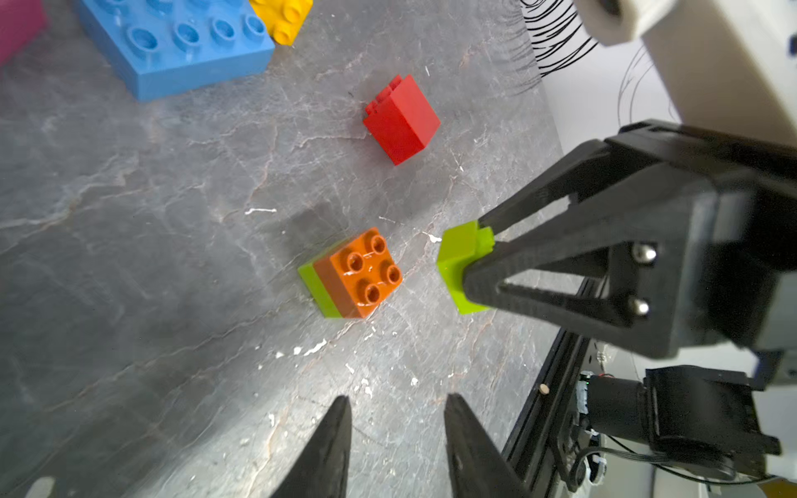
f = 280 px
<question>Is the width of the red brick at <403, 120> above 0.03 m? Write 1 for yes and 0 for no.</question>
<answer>1</answer>
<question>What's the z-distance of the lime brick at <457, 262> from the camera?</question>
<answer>Roughly 0.130 m from the viewpoint.</answer>
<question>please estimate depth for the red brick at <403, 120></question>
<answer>I'd estimate 0.185 m.</answer>
